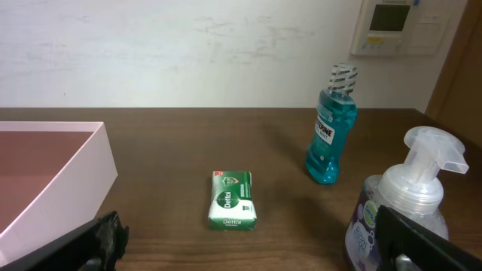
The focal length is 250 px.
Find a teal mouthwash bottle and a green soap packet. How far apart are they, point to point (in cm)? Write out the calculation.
Teal mouthwash bottle: pixel (337, 108), depth: about 32.8 cm
Green soap packet: pixel (231, 217), depth: about 28.4 cm
Offset in the image plane: about 19.3 cm
Depth offset = 32.8 - 28.4 = 4.4 cm
Total distance = sqrt(offset in the image plane^2 + depth offset^2) = sqrt(19.3^2 + 4.4^2) = 19.8 cm
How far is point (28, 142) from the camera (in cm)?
33.8
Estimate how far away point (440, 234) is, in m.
0.195
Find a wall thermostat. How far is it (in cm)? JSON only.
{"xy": [402, 25], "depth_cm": 56.1}
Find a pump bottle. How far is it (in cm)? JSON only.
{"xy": [407, 190], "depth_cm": 19.2}
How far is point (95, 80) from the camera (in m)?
0.571
